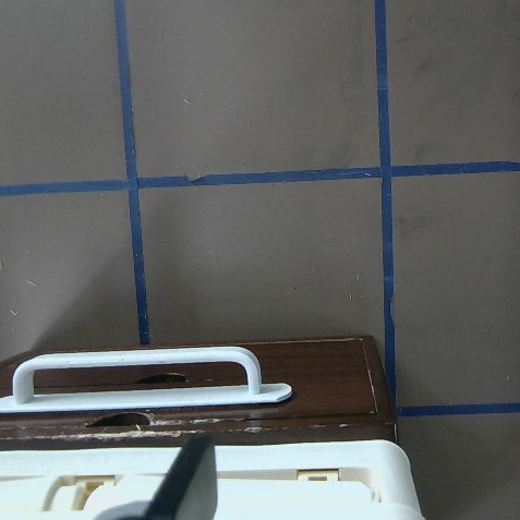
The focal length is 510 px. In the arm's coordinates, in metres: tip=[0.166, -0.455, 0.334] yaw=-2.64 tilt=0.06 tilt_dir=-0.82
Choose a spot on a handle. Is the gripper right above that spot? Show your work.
Handle: pixel (228, 353)
Going straight down, the gripper lands at: (348, 302)
Gap right in the image: about -0.082 m
Gap up in the image: about -0.012 m
Image right, in the arm's axes = (cos(yaw), sin(yaw)) = (cos(-2.64), sin(-2.64)) = (-0.877, -0.481)
Image up, in the arm's axes = (-sin(yaw), cos(yaw)) = (0.481, -0.877)
Move = gap right * image right + gap up * image up = -0.082 * (-0.877, -0.481) + (-0.012) * (0.481, -0.877) = (0.066, 0.050) m
Goal = tip + move = (0.166, -0.455) + (0.066, 0.050) = (0.232, -0.405) m
Distance to move = sqrt(0.066^2 + 0.050^2) = 0.083 m
Lined up (within 0.02 m)? 0.083 >= 0.02, so no
